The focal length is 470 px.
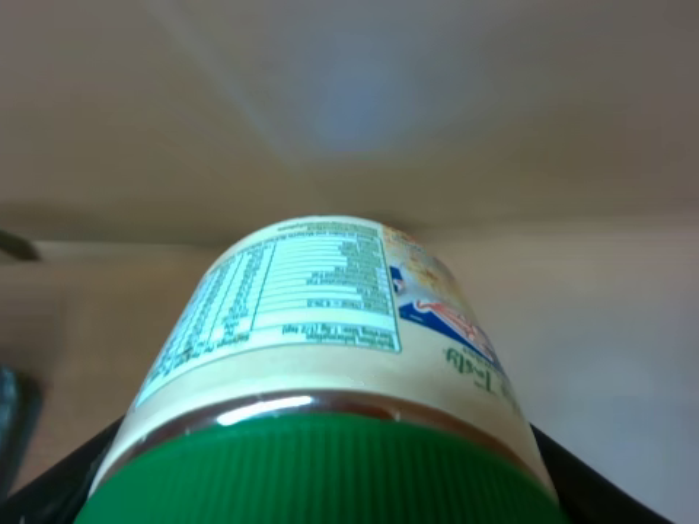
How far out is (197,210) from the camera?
52.4cm

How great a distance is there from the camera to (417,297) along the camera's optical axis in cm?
8.2

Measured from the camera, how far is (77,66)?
1.133 feet

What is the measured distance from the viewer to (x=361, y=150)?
37.7cm

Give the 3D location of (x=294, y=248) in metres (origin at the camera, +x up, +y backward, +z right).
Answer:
(0.003, -0.091, -0.011)

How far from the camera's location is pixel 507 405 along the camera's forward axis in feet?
0.236

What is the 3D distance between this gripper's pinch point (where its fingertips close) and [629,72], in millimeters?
280

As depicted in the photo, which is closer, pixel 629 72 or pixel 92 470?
pixel 92 470

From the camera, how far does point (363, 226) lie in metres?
0.101

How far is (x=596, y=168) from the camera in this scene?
351mm

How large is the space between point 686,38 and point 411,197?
0.220 metres

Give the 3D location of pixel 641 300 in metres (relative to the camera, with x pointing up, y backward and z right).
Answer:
(-0.030, -0.379, 0.229)

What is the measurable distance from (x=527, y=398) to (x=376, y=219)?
21.1 centimetres

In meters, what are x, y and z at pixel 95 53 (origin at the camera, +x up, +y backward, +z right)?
(0.150, -0.329, -0.183)

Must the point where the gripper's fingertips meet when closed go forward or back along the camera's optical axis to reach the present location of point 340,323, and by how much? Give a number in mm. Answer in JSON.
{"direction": "back", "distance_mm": 25}

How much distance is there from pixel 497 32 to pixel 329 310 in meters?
0.249

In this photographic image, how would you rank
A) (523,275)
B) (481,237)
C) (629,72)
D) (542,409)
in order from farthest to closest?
(481,237) → (523,275) → (542,409) → (629,72)

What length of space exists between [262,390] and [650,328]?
39.3 cm

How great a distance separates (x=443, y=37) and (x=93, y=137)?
335mm

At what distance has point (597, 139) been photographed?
1.061ft

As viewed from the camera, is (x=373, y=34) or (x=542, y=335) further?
(x=542, y=335)

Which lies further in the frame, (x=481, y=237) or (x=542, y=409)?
(x=481, y=237)

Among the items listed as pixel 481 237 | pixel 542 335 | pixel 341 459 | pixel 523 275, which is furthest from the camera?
pixel 481 237

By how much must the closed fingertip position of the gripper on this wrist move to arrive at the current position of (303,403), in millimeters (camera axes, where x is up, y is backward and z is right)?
(17, 38, -1)

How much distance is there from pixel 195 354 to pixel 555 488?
5.5 cm

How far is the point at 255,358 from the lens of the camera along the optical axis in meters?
0.065

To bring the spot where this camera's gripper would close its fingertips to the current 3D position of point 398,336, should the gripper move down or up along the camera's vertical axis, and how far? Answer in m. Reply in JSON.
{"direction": "up", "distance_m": 0.023}
